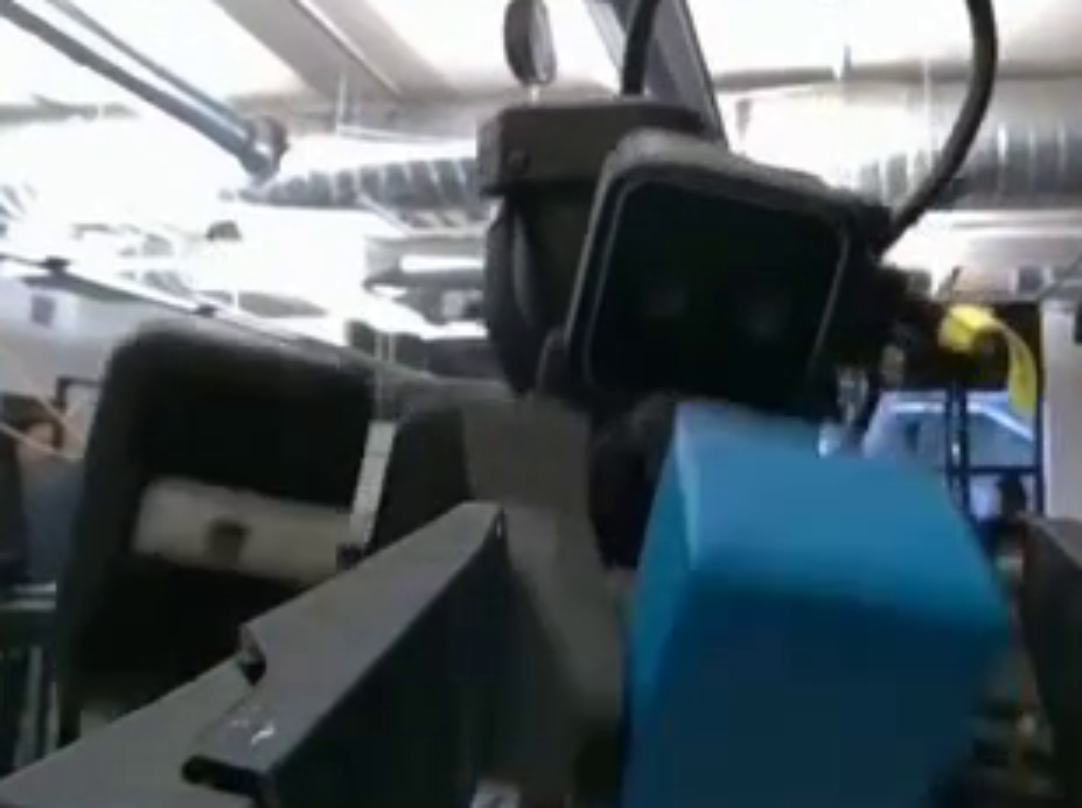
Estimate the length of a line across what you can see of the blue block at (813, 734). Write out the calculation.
Physical span ≈ 3.1 cm
Endpoints: (626, 694), (955, 765)
Span in pixels = √((955 − 626)² + (765 − 694)²) = 337 px
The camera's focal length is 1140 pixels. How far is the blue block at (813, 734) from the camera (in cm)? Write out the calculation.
Depth = focal length × physical span / span in pixels = 1140 × 3.1 / 337 = 10.5 cm
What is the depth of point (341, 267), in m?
5.214
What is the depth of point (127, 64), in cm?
393.4
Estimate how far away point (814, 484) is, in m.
0.112
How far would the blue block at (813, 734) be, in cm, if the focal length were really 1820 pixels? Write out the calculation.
Depth = focal length × physical span / span in pixels = 1820 × 3.1 / 337 = 16.7 cm
